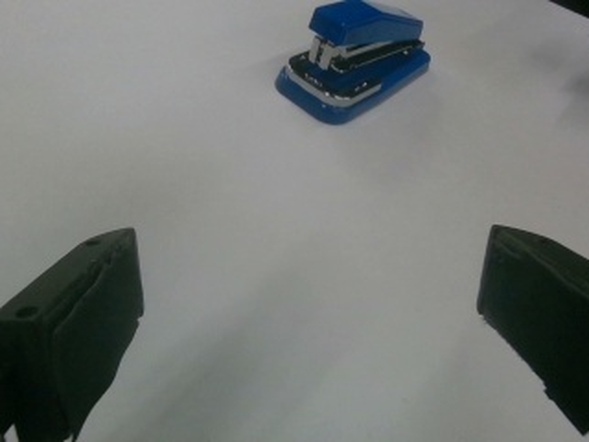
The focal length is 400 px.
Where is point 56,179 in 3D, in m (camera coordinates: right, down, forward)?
(-0.111, -0.019, 0.179)

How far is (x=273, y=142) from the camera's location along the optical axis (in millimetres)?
230

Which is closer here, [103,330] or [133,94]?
[103,330]

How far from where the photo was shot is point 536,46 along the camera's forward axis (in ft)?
1.334

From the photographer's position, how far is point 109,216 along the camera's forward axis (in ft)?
0.570

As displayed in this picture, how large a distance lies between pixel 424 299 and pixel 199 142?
0.139m

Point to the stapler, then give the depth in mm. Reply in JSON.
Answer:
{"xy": [354, 56], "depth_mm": 258}

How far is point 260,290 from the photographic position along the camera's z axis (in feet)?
0.556

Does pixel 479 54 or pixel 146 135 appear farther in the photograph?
pixel 479 54

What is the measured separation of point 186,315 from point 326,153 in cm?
12.6

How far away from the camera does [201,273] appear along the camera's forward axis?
167mm

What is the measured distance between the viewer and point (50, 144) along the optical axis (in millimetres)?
191

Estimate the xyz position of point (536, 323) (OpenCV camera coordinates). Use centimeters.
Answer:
(4.7, 2.0, 8.0)

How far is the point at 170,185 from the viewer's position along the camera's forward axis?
0.632 feet

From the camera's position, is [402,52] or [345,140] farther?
[402,52]

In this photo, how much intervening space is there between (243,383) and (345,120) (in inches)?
6.75

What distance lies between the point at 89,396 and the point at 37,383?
0.011 m

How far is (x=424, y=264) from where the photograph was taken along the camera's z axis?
199 millimetres
